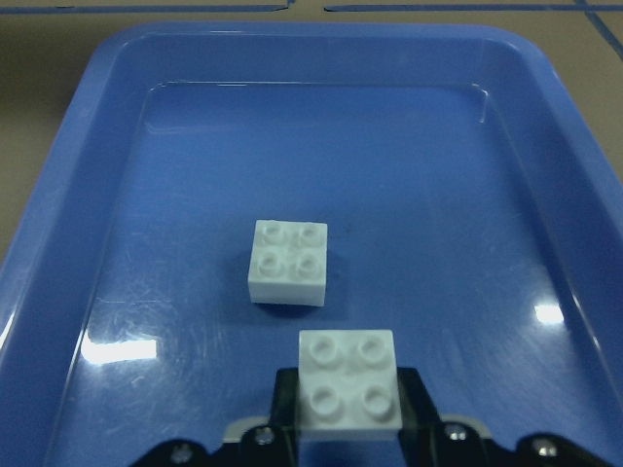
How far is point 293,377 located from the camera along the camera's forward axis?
0.488 feet

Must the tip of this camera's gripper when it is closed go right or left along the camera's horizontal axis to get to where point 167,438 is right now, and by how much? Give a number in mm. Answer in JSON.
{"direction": "left", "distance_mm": 66}

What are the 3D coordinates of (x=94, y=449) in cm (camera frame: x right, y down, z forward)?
(-7.9, 7.9, 16.4)

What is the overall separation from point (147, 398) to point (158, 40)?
0.683 feet

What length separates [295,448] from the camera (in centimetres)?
12.6

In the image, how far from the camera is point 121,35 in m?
0.270

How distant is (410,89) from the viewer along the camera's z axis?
0.295 m

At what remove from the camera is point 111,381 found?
178 mm

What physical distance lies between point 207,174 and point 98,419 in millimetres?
129

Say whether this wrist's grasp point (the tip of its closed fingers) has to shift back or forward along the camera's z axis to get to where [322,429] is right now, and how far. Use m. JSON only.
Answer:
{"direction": "back", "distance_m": 0.021}

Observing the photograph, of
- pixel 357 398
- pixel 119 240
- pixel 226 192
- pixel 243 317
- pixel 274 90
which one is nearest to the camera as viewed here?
pixel 357 398

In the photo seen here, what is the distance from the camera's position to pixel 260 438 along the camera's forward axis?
0.111 m

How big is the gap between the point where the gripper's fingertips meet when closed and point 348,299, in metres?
0.052

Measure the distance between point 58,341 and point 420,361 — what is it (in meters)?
0.147

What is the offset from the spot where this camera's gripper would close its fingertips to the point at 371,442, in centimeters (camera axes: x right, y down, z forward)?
(1.0, 2.0, 0.9)

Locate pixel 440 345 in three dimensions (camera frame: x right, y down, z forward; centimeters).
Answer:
(5.4, 4.8, 19.2)

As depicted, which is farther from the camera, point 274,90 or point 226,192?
point 274,90

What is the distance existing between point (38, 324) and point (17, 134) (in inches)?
5.65

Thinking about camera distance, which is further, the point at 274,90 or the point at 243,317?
the point at 274,90

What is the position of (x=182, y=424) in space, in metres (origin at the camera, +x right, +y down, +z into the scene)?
(-0.049, 0.072, 0.170)

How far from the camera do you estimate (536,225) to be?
0.760 ft

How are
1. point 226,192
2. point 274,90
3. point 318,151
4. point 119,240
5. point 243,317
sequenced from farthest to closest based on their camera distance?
point 274,90
point 318,151
point 226,192
point 119,240
point 243,317

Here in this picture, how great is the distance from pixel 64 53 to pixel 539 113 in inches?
12.07

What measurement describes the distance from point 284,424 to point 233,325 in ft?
0.261

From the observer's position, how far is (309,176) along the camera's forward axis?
24.7 centimetres

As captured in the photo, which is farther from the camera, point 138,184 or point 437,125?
point 437,125

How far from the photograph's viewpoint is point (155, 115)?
27.3cm
